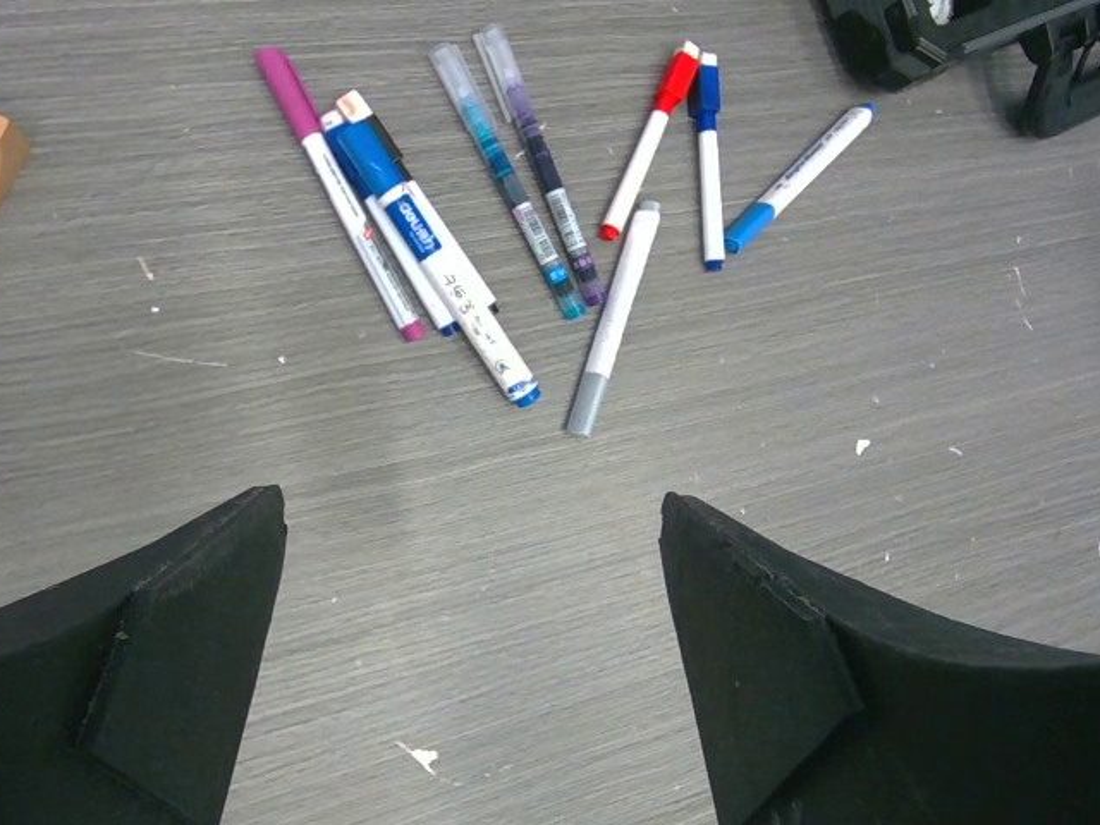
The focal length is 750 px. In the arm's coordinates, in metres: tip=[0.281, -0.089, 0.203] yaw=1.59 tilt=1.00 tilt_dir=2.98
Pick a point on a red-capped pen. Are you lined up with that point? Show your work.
Red-capped pen: pixel (678, 81)
Going straight down, the gripper lands at: (364, 499)
Offset right in the image ≈ 0.150 m
Offset up in the image ≈ 0.207 m
Image right, in the arm's axes = (cos(yaw), sin(yaw)) = (cos(1.59), sin(1.59)) = (-0.019, 1.000)
Image up, in the arm's axes = (-sin(yaw), cos(yaw)) = (-1.000, -0.019)
Move = offset right × image right + offset up × image up = 0.150 × (-0.019, 1.000) + 0.207 × (-1.000, -0.019) = (-0.210, 0.146) m
Target = tip + move = (0.281, -0.089) + (-0.210, 0.146) = (0.071, 0.057) m
Distance to move = √((-0.210)² + 0.146²) = 0.256 m
Lined up (within 0.02 m)? 0.256 ≥ 0.02, so no
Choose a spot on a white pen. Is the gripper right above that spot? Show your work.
White pen: pixel (647, 215)
Going straight down, the gripper lands at: (364, 499)
Offset right in the image ≈ 0.134 m
Offset up in the image ≈ 0.138 m
Image right, in the arm's axes = (cos(yaw), sin(yaw)) = (cos(1.59), sin(1.59)) = (-0.019, 1.000)
Image up, in the arm's axes = (-sin(yaw), cos(yaw)) = (-1.000, -0.019)
Move = offset right × image right + offset up × image up = 0.134 × (-0.019, 1.000) + 0.138 × (-1.000, -0.019) = (-0.141, 0.131) m
Target = tip + move = (0.281, -0.089) + (-0.141, 0.131) = (0.140, 0.042) m
Distance to move = √((-0.141)² + 0.131²) = 0.192 m
Lined up (within 0.02 m)? 0.192 ≥ 0.02, so no
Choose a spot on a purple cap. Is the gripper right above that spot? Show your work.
Purple cap: pixel (282, 81)
Going straight down, the gripper lands at: (364, 499)
Offset right in the image ≈ -0.041 m
Offset up in the image ≈ 0.181 m
Image right, in the arm's axes = (cos(yaw), sin(yaw)) = (cos(1.59), sin(1.59)) = (-0.019, 1.000)
Image up, in the arm's axes = (-sin(yaw), cos(yaw)) = (-1.000, -0.019)
Move = offset right × image right + offset up × image up = -0.041 × (-0.019, 1.000) + 0.181 × (-1.000, -0.019) = (-0.180, -0.044) m
Target = tip + move = (0.281, -0.089) + (-0.180, -0.044) = (0.101, -0.133) m
Distance to move = √((-0.180)² + (-0.044)²) = 0.185 m
Lined up (within 0.02 m)? 0.185 ≥ 0.02, so no
